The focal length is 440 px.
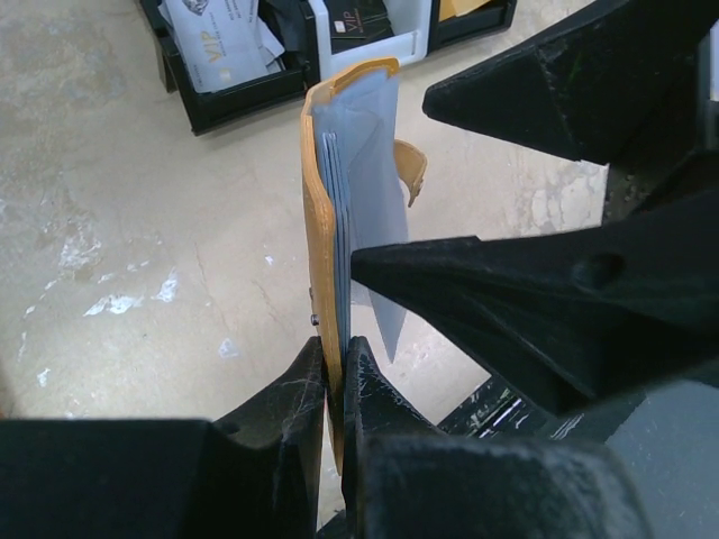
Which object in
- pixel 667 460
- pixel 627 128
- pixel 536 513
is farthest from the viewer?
pixel 667 460

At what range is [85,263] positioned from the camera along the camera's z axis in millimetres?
342

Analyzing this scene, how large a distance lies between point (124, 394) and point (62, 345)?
0.194ft

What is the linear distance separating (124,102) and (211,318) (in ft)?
0.64

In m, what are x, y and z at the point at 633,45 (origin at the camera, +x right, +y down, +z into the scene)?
(0.084, -0.071, 0.135)

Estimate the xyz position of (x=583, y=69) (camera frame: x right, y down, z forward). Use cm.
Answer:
(7.4, -6.9, 14.6)

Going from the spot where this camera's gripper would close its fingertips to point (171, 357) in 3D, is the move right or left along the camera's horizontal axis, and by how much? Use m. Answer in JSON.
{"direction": "left", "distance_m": 0.151}

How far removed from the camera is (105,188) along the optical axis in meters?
0.35

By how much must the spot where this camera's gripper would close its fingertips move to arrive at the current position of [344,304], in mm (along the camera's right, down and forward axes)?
(3, -17, -32)

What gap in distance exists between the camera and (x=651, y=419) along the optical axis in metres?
0.53

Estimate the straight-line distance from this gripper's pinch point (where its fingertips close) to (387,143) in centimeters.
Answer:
9.8

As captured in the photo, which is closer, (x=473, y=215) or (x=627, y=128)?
(x=627, y=128)

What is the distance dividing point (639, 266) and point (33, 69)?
44.0cm

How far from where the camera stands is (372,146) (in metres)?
0.18

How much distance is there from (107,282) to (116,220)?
1.99 inches

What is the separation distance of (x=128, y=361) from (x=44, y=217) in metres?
0.13

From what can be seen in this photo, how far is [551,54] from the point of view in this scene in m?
0.15

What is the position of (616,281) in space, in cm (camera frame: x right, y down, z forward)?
(4.6, 0.1, 8.0)

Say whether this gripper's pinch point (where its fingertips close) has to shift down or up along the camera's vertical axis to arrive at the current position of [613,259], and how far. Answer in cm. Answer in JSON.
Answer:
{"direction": "up", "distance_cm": 2.7}

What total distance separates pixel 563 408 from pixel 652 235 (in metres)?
0.07

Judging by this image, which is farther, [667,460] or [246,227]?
[667,460]

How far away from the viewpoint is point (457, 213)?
1.531ft

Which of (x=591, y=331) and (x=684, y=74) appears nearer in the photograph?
(x=591, y=331)

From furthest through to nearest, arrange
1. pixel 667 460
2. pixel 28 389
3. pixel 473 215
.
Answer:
pixel 667 460, pixel 473 215, pixel 28 389

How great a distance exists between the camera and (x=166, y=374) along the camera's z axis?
13.95 inches

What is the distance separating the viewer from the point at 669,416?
54.1cm

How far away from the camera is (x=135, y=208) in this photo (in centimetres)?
35.8
